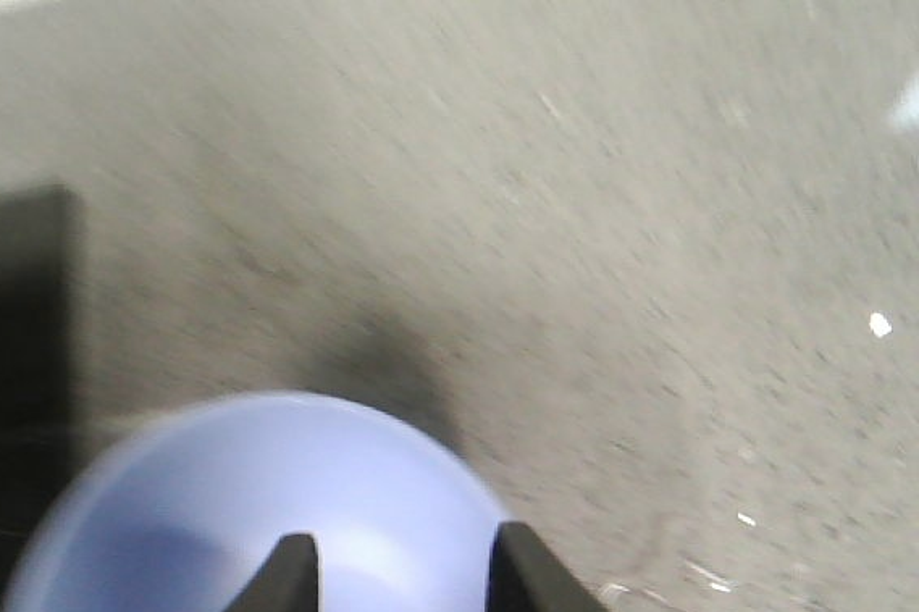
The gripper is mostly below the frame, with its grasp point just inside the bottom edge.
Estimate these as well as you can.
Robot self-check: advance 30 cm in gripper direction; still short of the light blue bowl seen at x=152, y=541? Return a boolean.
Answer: False
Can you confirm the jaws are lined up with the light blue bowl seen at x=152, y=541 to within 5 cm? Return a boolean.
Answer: False
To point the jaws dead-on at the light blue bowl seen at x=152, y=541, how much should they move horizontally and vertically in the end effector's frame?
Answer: Left by 7.9 cm, down by 6.6 cm
